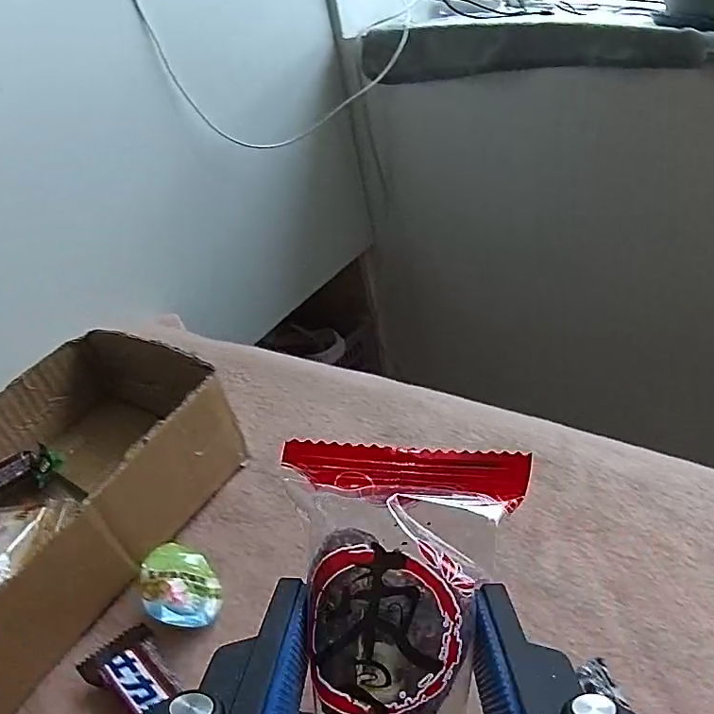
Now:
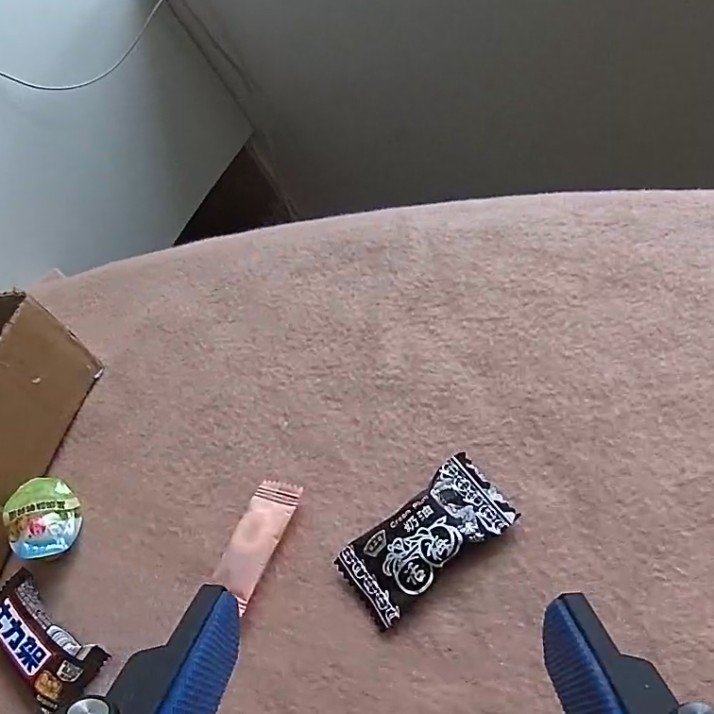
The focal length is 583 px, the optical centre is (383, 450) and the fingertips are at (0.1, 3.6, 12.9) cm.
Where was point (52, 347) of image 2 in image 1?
[219, 425]
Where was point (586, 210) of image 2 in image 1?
[707, 485]
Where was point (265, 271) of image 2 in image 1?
[437, 439]
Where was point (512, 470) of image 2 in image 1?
[630, 678]
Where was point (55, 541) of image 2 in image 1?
[193, 614]
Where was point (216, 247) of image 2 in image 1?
[383, 390]
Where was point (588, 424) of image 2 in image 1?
[686, 658]
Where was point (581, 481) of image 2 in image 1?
[674, 696]
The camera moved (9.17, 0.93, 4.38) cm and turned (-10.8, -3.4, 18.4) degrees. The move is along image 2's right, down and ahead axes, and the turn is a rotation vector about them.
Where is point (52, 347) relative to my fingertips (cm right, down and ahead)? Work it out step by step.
In image 1: (219, 425)
Lens distortion: too large to triangulate
Estimated depth ≈ 26.1 cm
Right of the camera ≈ -17.0 cm
Down from the camera ≈ -5.3 cm
From the fingertips = (right, down, depth) - fingertips = (-17.0, -5.3, 26.1) - (0.1, 3.6, 12.9) = (-17.1, -8.9, 13.2) cm
Is that point where the fingertips would close? no
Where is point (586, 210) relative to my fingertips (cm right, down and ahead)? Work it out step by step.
In image 1: (707, 485)
Lens distortion: too large to triangulate
Estimated depth ≈ 20.5 cm
Right of the camera ≈ 7.9 cm
Down from the camera ≈ -9.4 cm
From the fingertips = (right, down, depth) - fingertips = (7.9, -9.4, 20.5) - (0.1, 3.6, 12.9) = (7.8, -13.0, 7.6) cm
Is that point where the fingertips would close? no
